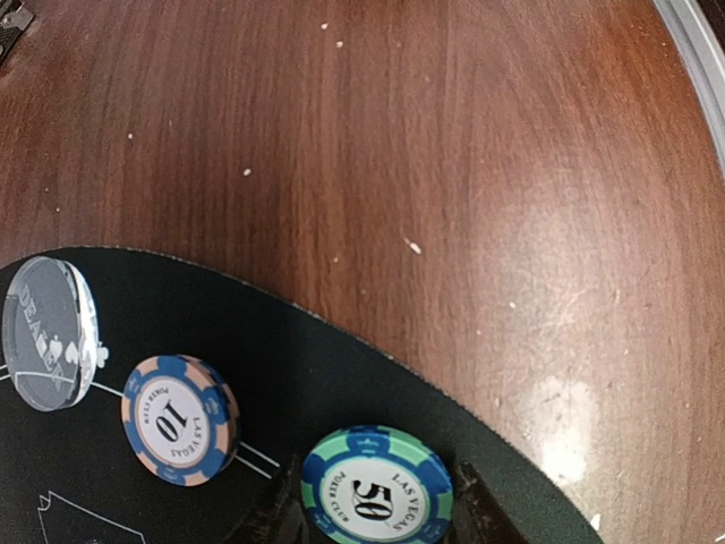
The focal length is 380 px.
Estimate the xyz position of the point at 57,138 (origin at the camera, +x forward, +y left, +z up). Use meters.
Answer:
(0.129, 0.149, 0.068)

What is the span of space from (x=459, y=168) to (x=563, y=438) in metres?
0.085

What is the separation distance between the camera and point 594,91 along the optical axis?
10.4 centimetres

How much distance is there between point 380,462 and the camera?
0.080m

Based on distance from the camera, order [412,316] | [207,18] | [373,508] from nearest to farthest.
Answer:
[373,508] → [412,316] → [207,18]

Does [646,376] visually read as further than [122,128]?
No

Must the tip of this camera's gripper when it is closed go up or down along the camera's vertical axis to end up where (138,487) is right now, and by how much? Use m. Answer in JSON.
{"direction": "down", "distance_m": 0.020}

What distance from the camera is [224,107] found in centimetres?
11.7

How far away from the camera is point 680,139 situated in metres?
0.098

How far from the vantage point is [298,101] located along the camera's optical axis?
114 millimetres

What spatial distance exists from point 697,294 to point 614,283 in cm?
3.5

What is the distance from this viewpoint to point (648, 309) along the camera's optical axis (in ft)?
0.313

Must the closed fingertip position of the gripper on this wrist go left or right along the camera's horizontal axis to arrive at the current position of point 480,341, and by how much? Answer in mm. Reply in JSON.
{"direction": "right", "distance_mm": 29}

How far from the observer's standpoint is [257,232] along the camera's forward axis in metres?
0.111

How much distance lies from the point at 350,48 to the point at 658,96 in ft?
0.373

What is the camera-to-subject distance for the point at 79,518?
10.7cm

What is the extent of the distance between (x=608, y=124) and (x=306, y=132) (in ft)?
0.327

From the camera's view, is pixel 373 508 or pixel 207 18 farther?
pixel 207 18

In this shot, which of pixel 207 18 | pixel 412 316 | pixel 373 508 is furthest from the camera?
pixel 207 18

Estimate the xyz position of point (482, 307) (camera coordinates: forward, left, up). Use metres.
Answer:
(0.102, -0.030, -0.007)

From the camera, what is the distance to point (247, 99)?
11.7 cm

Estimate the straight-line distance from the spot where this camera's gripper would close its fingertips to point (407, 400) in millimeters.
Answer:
24

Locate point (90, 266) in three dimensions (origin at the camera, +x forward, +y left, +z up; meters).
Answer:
(0.115, 0.104, 0.006)

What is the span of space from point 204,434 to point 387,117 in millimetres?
108

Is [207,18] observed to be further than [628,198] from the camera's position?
Yes

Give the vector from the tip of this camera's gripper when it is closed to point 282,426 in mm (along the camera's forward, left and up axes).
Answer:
(9, 27, 12)
